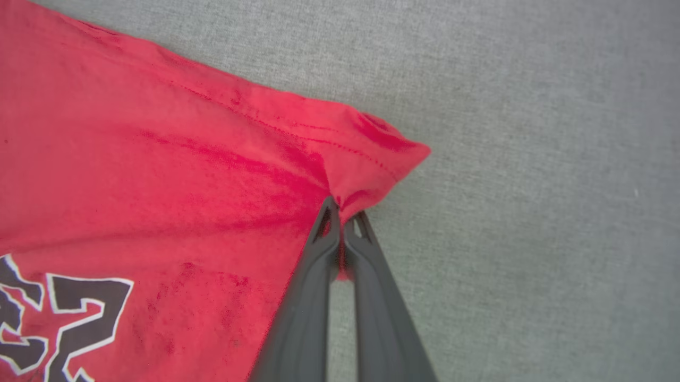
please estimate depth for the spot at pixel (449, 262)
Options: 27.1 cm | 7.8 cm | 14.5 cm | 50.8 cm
14.5 cm
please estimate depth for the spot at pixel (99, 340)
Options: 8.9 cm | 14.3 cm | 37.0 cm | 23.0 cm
14.3 cm
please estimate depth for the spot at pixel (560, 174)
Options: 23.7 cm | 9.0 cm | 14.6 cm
14.6 cm
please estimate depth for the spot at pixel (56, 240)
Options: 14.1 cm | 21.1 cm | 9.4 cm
14.1 cm
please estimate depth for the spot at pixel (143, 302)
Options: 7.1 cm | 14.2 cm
14.2 cm
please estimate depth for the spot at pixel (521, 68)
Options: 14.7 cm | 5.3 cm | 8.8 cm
14.7 cm
